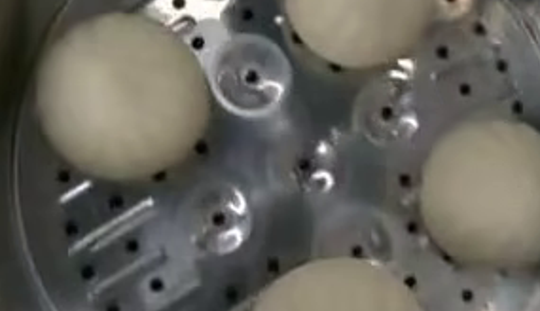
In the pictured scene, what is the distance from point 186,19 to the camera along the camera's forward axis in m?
0.328

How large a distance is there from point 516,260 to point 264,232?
0.403ft

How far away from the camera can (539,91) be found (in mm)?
317

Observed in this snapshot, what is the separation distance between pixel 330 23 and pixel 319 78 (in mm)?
36

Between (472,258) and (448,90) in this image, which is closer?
(472,258)

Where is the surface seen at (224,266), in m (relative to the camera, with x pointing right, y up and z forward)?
(-0.022, -0.055, 0.310)

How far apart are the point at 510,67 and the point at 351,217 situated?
115 millimetres

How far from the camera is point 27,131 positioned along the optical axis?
0.313 meters

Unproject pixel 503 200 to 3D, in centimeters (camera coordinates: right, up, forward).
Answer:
(10.7, -2.0, 27.9)

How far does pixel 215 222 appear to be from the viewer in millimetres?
313

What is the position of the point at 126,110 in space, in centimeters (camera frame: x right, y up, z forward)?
(-6.1, 1.8, 27.7)

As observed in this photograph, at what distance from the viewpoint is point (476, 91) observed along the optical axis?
0.327 metres

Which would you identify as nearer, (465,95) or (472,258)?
(472,258)

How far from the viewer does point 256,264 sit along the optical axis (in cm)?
31.0

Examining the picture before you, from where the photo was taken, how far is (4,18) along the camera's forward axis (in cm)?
27.8

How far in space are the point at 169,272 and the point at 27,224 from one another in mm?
71

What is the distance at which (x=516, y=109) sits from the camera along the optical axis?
0.324 metres

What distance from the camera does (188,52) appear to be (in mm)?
303

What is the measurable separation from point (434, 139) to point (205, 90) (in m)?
0.118

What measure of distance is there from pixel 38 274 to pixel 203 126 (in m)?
0.106
